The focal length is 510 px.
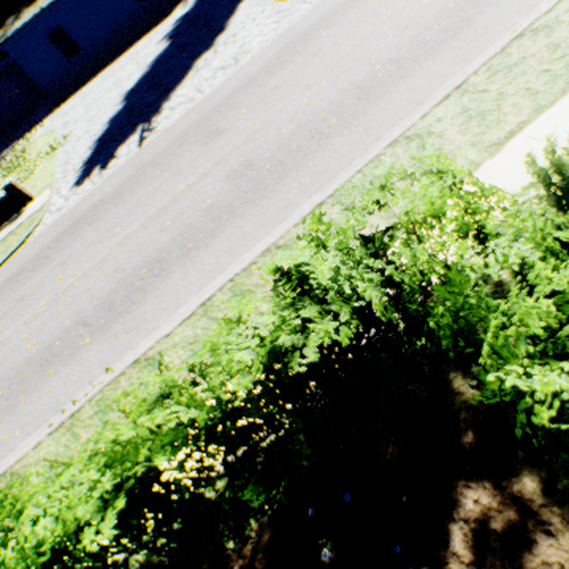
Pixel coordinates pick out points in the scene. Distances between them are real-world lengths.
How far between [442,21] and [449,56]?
1531 millimetres

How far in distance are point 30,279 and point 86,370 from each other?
18.6 feet

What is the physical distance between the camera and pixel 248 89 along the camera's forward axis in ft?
45.6

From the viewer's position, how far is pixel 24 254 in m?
15.7

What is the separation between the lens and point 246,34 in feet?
57.3

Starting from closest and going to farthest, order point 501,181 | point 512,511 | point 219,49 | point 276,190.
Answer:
1. point 512,511
2. point 501,181
3. point 276,190
4. point 219,49

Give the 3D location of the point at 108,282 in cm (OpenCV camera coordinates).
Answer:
(-353, -3, 1119)

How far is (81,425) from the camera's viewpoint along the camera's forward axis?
818cm

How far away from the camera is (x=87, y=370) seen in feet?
30.8

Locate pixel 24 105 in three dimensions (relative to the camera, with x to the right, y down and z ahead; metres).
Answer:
(-16.08, -11.35, 35.37)

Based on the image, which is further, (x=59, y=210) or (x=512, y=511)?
(x=59, y=210)

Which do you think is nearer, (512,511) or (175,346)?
(512,511)

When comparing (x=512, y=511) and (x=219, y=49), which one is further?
(x=219, y=49)

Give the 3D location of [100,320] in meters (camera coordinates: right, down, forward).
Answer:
(-3.39, 0.70, 10.30)

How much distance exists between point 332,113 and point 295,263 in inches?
255

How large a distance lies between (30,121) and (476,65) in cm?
2966

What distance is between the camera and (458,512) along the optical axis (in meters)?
4.07

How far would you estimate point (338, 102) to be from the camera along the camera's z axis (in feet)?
33.9

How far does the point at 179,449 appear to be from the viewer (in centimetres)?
424

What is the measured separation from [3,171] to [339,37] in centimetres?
1951

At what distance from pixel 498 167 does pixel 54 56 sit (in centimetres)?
3027

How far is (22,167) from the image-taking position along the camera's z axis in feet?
77.2

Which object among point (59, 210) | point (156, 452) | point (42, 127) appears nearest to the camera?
point (156, 452)
